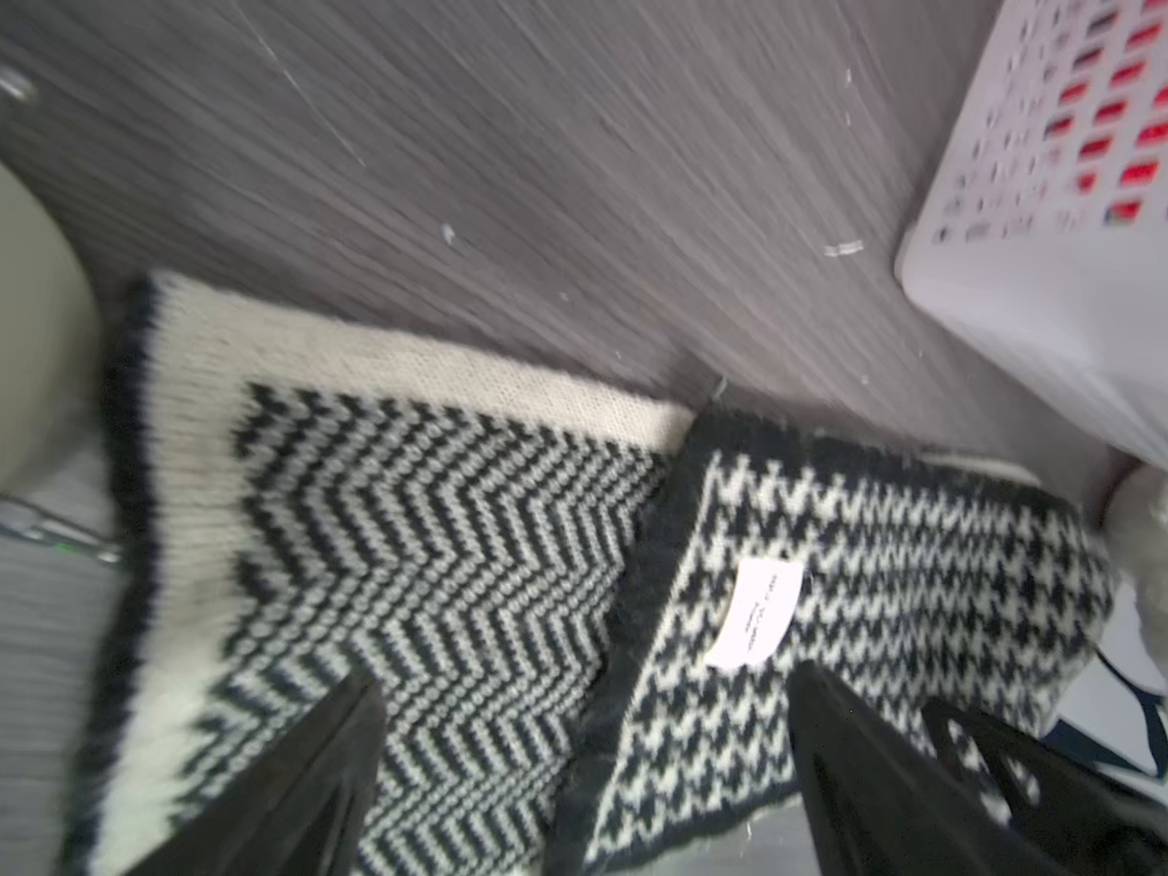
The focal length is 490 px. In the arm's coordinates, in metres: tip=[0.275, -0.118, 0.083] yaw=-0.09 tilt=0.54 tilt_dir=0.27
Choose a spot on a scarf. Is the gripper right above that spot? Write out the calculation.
Scarf: pixel (441, 544)
Going straight down, the gripper lands at: (469, 545)
Gap right in the picture ≈ -0.008 m
Gap up in the picture ≈ 0.002 m
Picture right, in the arm's axes = (cos(yaw), sin(yaw)) = (cos(-0.09), sin(-0.09)) = (0.996, -0.090)
Picture up, in the arm's axes = (-sin(yaw), cos(yaw)) = (0.090, 0.996)
Move = gap right * picture right + gap up * picture up = -0.008 * (0.996, -0.090) + 0.002 * (0.090, 0.996) = (-0.008, 0.003) m
Target = tip + move = (0.275, -0.118) + (-0.008, 0.003) = (0.267, -0.115) m
Distance to move = sqrt((-0.008)^2 + 0.003^2) = 0.009 m
Lined up (within 0.02 m)? 0.009 < 0.02, so yes
